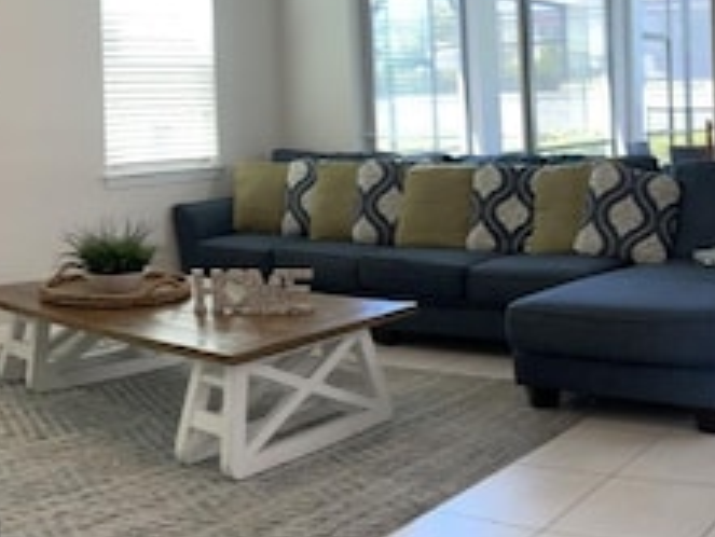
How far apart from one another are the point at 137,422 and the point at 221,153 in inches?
120

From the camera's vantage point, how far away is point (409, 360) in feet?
18.5

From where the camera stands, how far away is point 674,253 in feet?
18.4

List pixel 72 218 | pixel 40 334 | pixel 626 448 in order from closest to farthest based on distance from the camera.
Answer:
pixel 626 448 → pixel 40 334 → pixel 72 218

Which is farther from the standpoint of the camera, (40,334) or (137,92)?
(137,92)

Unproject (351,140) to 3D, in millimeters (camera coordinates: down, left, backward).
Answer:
(-720, 46, -7485)

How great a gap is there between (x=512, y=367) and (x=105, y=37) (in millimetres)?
2944

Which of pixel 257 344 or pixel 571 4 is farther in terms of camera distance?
pixel 571 4

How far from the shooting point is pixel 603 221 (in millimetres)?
5718

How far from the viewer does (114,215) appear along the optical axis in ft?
22.2

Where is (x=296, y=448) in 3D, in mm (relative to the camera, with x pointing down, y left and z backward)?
(575, 198, -4112)

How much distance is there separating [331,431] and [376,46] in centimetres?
363

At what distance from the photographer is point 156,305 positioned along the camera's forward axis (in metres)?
4.68

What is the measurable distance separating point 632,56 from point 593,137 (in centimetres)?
46

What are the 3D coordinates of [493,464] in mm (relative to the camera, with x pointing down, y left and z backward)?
(603, -414, -3990)

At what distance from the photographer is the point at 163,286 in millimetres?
4844

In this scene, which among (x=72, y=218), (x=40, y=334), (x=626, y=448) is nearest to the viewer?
(x=626, y=448)

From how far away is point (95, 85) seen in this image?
6.66 m

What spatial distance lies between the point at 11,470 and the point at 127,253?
121 cm

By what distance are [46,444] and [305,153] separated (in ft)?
11.1

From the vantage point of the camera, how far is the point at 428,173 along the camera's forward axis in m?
6.37

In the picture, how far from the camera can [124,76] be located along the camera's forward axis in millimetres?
6831

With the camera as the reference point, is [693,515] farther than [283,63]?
No
